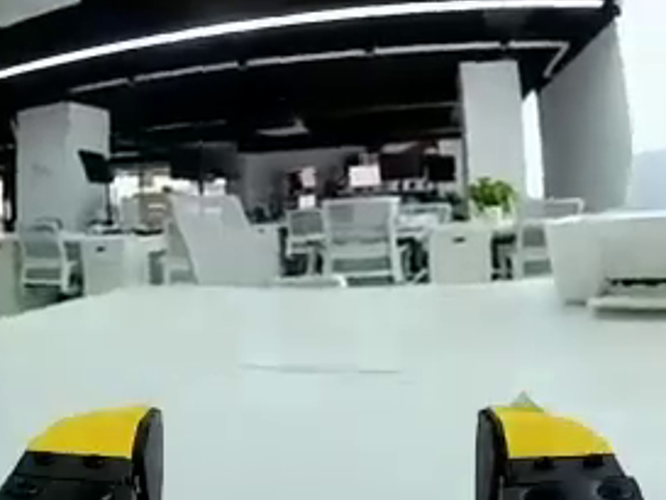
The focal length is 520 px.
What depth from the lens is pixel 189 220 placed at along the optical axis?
155.9 centimetres

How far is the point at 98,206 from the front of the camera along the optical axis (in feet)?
19.775

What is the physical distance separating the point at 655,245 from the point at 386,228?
8.176 ft

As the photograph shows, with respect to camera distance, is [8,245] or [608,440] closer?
[608,440]

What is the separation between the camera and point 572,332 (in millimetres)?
661

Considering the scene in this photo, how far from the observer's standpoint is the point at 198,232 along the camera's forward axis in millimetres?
1594

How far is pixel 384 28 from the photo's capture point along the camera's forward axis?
478.6 centimetres

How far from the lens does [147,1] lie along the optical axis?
12.230ft

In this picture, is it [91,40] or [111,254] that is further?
[91,40]

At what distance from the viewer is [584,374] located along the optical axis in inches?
19.39

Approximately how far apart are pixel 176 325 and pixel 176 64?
494.4 cm

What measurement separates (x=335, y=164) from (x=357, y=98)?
80.0 cm

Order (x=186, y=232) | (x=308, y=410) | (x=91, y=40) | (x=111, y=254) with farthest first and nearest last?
(x=91, y=40)
(x=111, y=254)
(x=186, y=232)
(x=308, y=410)

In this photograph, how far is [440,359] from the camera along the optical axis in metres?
0.615

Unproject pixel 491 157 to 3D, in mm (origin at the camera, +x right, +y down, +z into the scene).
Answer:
(1791, -1011, 5535)

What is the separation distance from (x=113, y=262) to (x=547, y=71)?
547.7 cm

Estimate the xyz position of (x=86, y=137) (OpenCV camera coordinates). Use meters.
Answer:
(-3.101, -1.343, 5.828)

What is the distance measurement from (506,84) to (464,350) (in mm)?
5500

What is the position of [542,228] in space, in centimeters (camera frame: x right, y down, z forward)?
(129.2, -10.9, 299.0)

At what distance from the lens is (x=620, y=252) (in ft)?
2.526

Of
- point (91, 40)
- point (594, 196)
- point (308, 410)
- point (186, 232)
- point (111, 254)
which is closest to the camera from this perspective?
point (308, 410)

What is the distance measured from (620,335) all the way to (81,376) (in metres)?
0.681

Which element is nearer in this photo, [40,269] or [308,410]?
[308,410]
